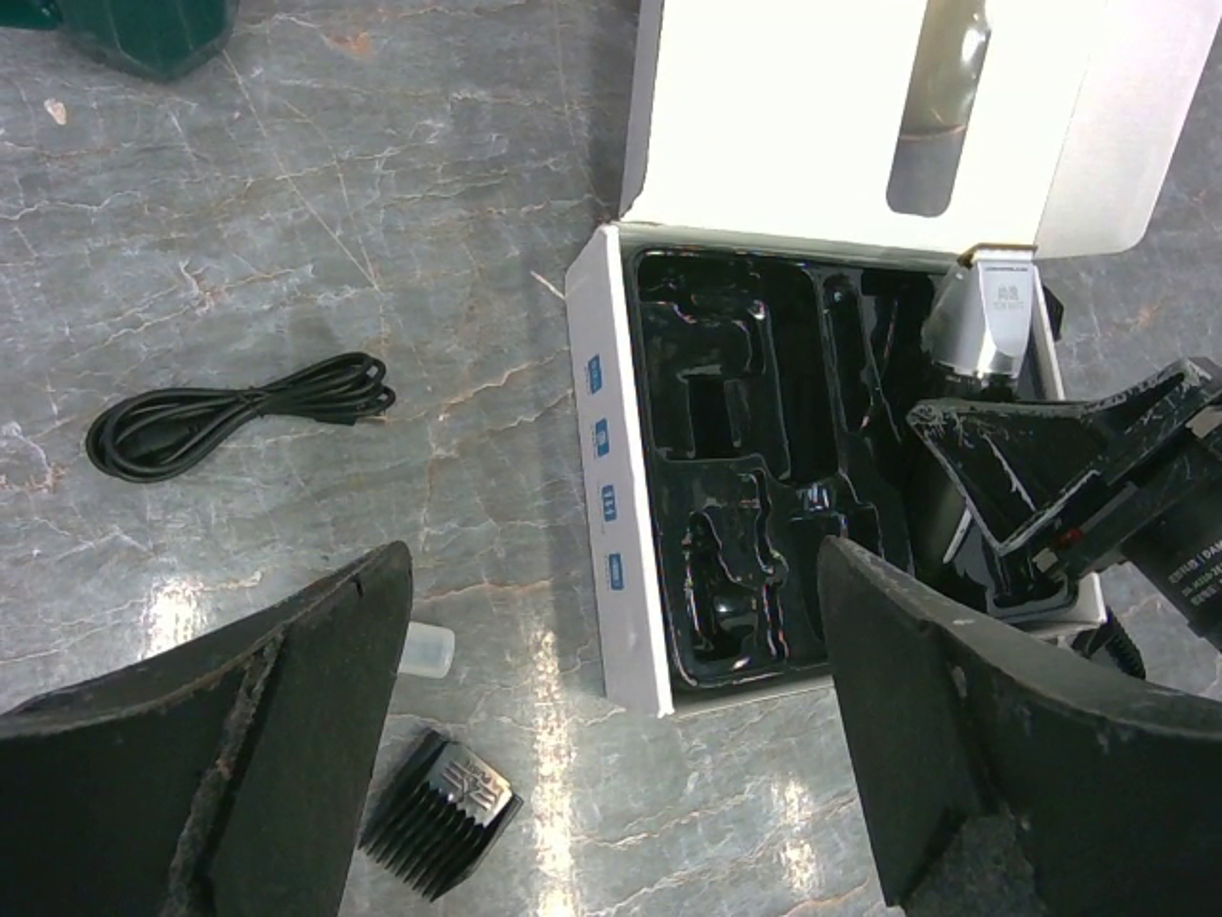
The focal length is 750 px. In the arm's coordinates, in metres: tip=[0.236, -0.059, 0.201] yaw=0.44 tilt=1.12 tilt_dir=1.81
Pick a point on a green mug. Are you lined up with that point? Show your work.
Green mug: at (159, 39)
Going straight down, the gripper lands at: (447, 589)
Error right in the image ≈ -0.125 m
Error up in the image ≈ 0.204 m
Image right, in the arm's axes = (cos(yaw), sin(yaw)) = (cos(0.44), sin(0.44)) = (0.905, 0.426)
Image up, in the arm's axes = (-sin(yaw), cos(yaw)) = (-0.426, 0.905)
Move = error right · image right + error up · image up = -0.125 · (0.905, 0.426) + 0.204 · (-0.426, 0.905) = (-0.200, 0.131) m
Target = tip + move = (0.236, -0.059) + (-0.200, 0.131) = (0.036, 0.072) m
Distance to move = √((-0.200)² + 0.131²) = 0.239 m
Lined up (within 0.02 m)? 0.239 ≥ 0.02, so no
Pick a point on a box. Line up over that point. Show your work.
Box: at (770, 104)
Going straight down, the gripper lands at: (447, 589)
Error right in the image ≈ 0.114 m
Error up in the image ≈ 0.205 m
Image right, in the arm's axes = (cos(yaw), sin(yaw)) = (cos(0.44), sin(0.44)) = (0.905, 0.426)
Image up, in the arm's axes = (-sin(yaw), cos(yaw)) = (-0.426, 0.905)
Move = error right · image right + error up · image up = 0.114 · (0.905, 0.426) + 0.205 · (-0.426, 0.905) = (0.016, 0.234) m
Target = tip + move = (0.236, -0.059) + (0.016, 0.234) = (0.252, 0.175) m
Distance to move = √(0.016² + 0.234²) = 0.235 m
Already lined up (within 0.02 m)? 0.235 ≥ 0.02, so no
